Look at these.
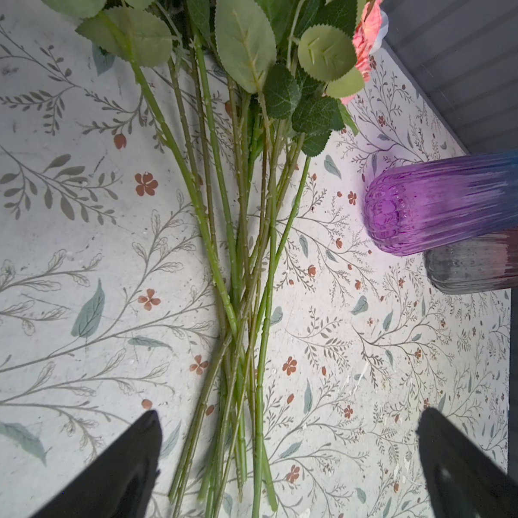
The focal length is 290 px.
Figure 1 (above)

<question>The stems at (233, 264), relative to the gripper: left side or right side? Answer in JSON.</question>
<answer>{"answer": "left"}</answer>
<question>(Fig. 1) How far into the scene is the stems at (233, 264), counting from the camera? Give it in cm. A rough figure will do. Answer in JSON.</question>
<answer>{"answer_cm": 24}</answer>
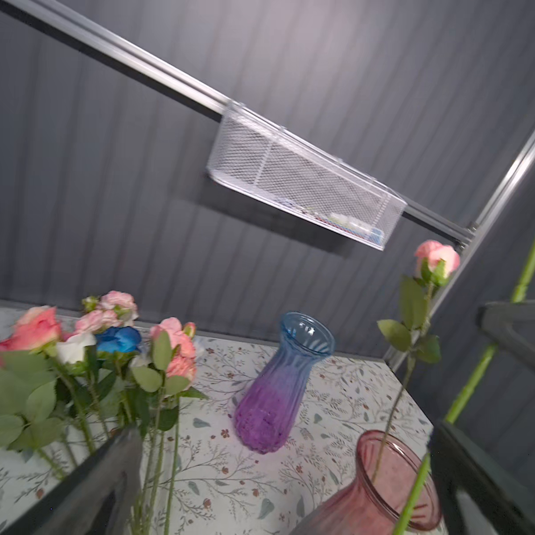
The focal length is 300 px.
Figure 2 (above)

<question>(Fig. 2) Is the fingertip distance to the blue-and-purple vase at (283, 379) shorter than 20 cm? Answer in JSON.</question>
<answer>{"answer": false}</answer>
